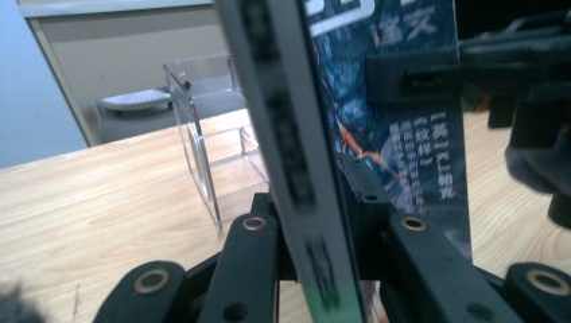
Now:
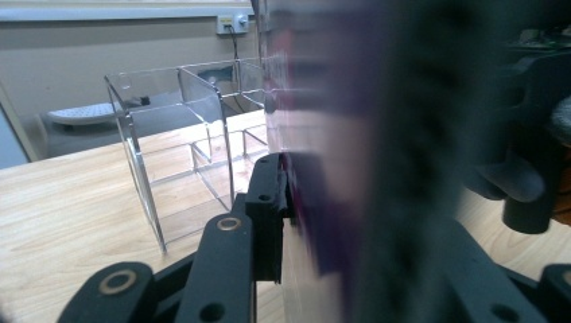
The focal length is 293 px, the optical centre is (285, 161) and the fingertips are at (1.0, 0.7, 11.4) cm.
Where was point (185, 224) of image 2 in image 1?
[236, 205]
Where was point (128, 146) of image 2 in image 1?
[187, 129]
